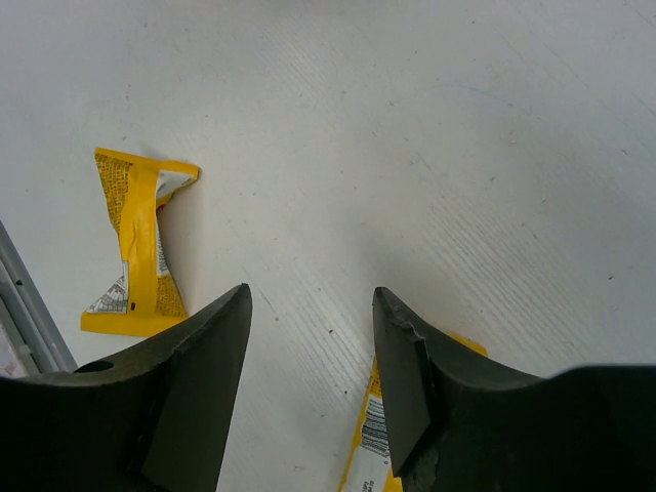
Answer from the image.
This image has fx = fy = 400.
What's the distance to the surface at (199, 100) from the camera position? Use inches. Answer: 11.4 inches
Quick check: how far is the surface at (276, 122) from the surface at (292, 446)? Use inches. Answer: 8.4 inches
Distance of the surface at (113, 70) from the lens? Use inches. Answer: 12.3 inches
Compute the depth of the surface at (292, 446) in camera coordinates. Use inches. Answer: 10.0 inches
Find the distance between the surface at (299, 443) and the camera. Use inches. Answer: 9.9 inches
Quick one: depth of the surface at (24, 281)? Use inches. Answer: 12.8 inches
